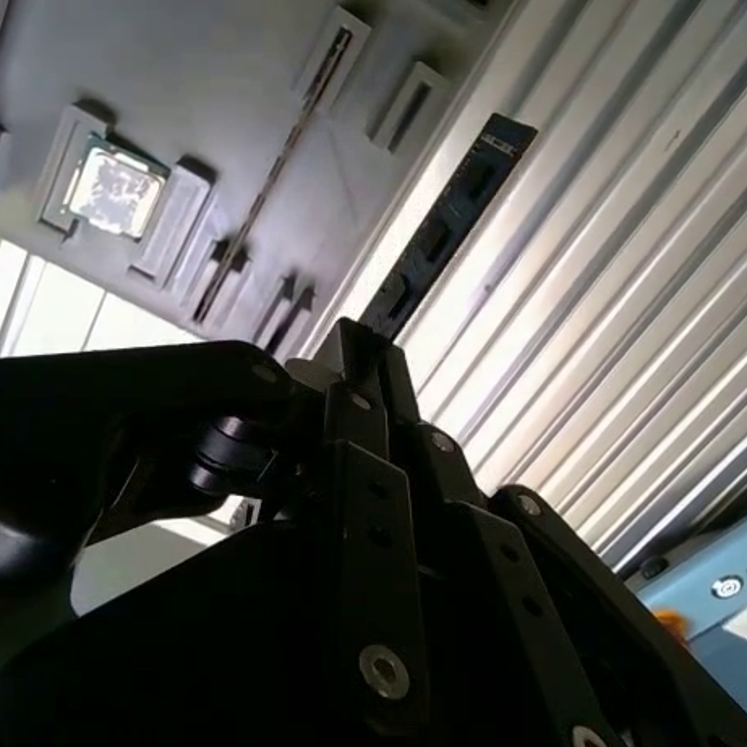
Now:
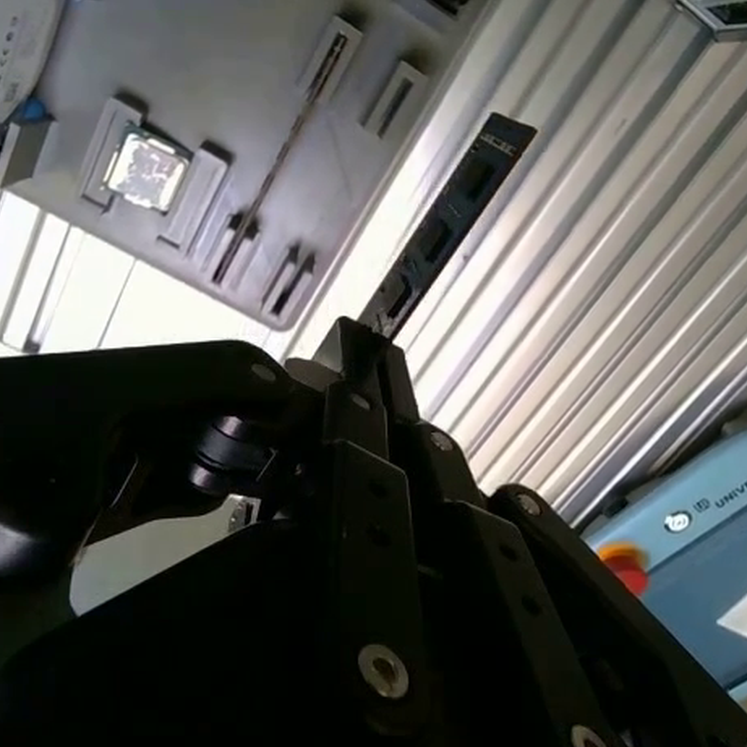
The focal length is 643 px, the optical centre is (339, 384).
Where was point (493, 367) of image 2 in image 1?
[517, 411]
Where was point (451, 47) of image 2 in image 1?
[476, 46]
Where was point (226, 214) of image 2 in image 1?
[209, 241]
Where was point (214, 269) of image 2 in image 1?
[196, 305]
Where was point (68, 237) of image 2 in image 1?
[27, 266]
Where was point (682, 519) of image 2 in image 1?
[733, 584]
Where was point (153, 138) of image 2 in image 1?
[121, 153]
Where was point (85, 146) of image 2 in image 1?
[42, 162]
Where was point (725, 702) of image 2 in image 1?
on the gripper
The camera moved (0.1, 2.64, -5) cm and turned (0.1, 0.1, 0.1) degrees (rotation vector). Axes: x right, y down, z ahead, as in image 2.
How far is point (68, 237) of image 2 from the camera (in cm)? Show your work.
In image 1: (27, 266)
Lens distortion: small
Corrected for the turn = (27, 266) rotated by (-0.1, -0.1, -0.1) degrees = (26, 268)
Parallax in x = 26 - 68 = -42 px
Pixels from centre = 26 - 339 = -313 px
Depth = (focal length × move right - pixels from centre × move ahead) / parallax = (643 × 0.1 - (-313) × (-5)) / (-42) = (64.3 - 1565) / (-42) = -1500.7 / (-42) = 35.7 cm
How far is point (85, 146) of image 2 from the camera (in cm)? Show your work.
In image 1: (42, 162)
Lens distortion: small
Corrected for the turn = (42, 162) rotated by (-0.1, -0.1, -0.1) degrees = (40, 164)
Parallax in x = 40 - 85 = -45 px
Pixels from centre = 40 - 339 = -299 px
Depth = (focal length × move right - pixels from centre × move ahead) / parallax = (643 × 0.1 - (-299) × (-5)) / (-45) = (64.3 - 1495) / (-45) = -1430.7 / (-45) = 31.8 cm
